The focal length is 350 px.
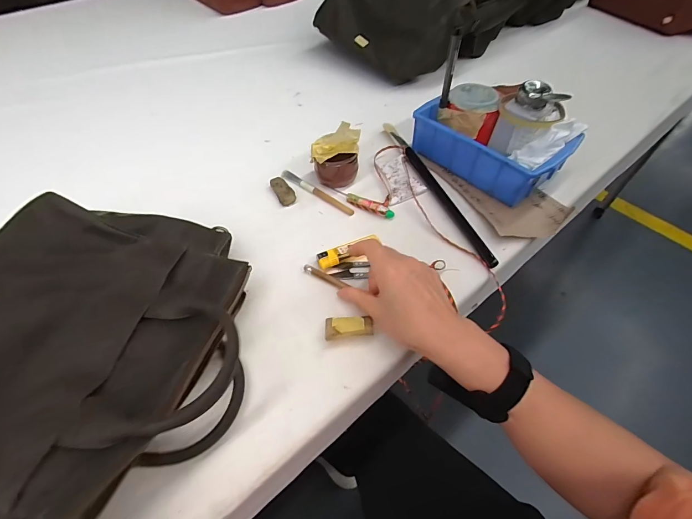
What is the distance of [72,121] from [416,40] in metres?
0.602

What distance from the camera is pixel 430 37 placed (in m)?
0.632

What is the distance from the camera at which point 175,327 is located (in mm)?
310

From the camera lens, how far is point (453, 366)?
305 millimetres

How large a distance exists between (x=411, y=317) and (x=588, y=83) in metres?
0.818

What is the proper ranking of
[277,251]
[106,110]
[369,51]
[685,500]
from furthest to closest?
[369,51], [106,110], [277,251], [685,500]

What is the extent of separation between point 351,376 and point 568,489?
0.212m

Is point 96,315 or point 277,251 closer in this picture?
point 96,315

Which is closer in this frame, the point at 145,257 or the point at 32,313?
the point at 32,313

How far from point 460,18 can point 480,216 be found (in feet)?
1.334

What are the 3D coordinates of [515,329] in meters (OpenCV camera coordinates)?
(0.759, 0.315, 1.587)

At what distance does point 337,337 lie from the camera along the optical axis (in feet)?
1.138

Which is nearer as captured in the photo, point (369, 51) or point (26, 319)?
point (26, 319)

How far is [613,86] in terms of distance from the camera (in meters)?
0.735

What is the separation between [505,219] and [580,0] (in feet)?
3.075

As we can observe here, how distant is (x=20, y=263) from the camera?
29.9 cm

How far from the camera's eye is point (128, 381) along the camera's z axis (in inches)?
11.17

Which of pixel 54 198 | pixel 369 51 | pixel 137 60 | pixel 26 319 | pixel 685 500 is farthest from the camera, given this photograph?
pixel 137 60

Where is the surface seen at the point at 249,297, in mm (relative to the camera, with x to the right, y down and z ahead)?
(-107, 42, 393)

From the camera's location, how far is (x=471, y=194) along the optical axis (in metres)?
0.488

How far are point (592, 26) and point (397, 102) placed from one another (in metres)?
0.638

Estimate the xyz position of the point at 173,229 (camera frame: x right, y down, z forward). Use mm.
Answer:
(-183, -32, 375)

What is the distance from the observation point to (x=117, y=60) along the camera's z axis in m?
0.746
